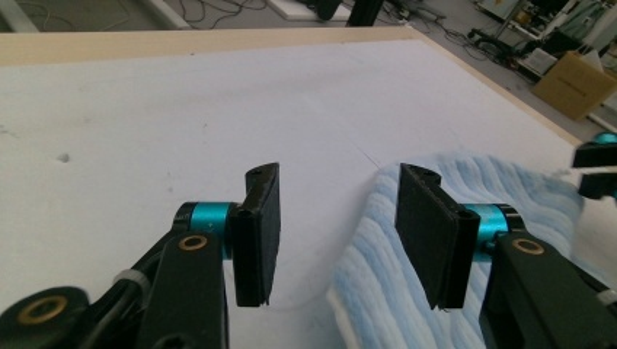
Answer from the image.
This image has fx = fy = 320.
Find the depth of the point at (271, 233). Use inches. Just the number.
3.5

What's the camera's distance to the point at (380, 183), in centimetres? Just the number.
22.8

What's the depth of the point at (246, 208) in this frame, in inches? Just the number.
3.0

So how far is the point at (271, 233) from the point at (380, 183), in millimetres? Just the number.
154

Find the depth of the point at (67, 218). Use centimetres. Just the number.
15.2

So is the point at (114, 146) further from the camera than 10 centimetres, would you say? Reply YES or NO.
YES

